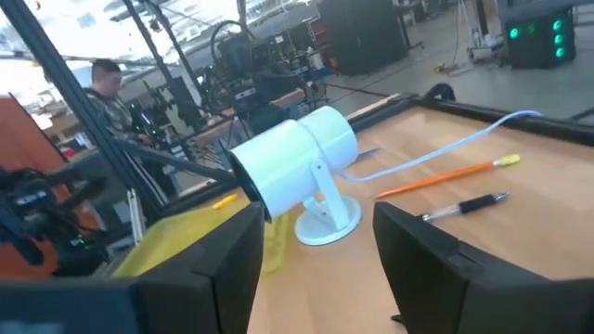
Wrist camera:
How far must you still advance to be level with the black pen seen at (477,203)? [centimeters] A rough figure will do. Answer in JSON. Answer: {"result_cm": 21}
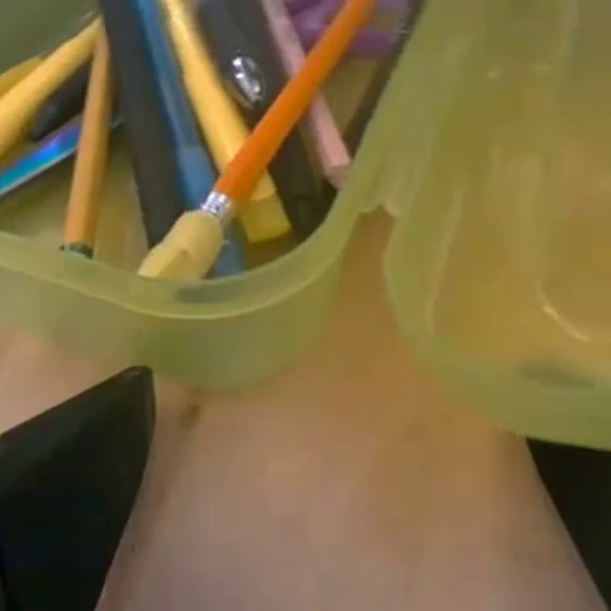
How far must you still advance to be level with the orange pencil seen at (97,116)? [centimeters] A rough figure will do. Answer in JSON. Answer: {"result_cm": 5}
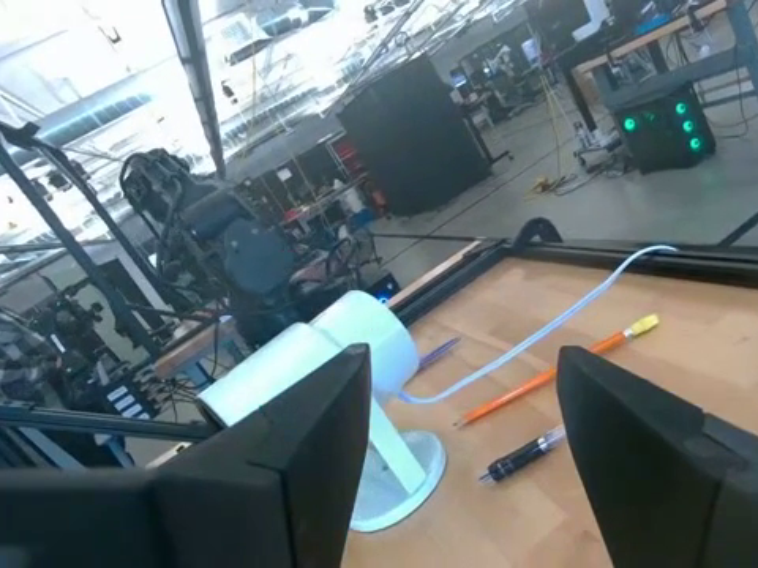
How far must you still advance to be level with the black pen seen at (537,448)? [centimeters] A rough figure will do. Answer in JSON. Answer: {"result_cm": 21}
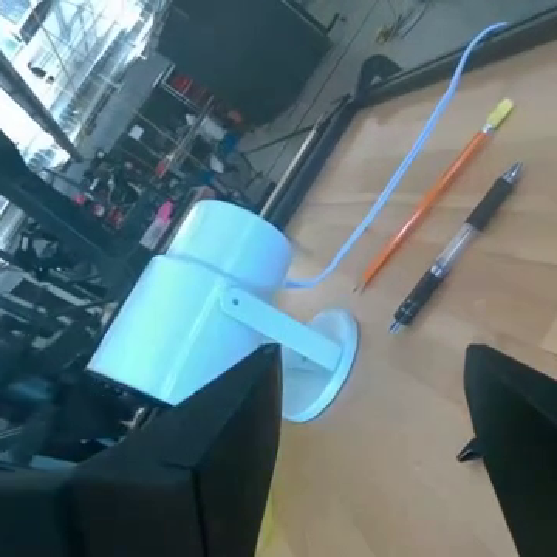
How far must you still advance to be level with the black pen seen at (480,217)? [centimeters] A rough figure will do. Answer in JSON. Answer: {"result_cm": 24}
